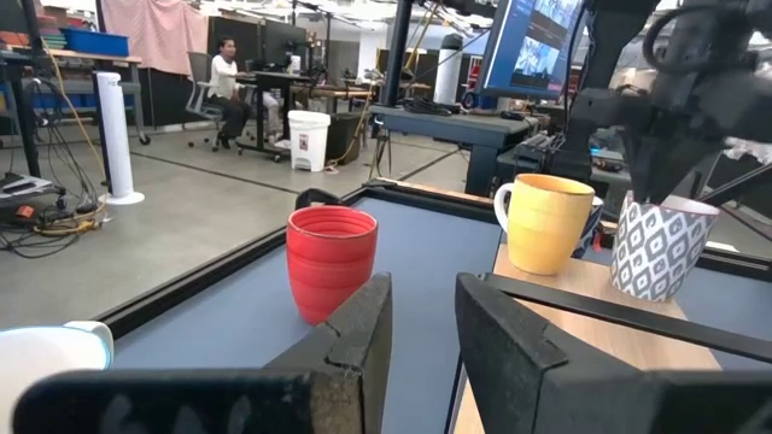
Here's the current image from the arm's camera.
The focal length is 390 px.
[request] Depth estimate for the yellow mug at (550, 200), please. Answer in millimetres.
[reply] 416 millimetres
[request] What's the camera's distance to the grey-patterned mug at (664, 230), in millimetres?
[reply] 389 millimetres
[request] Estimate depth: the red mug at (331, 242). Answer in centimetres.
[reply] 35.3 centimetres
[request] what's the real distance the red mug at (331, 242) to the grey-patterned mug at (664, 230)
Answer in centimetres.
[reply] 33.1 centimetres
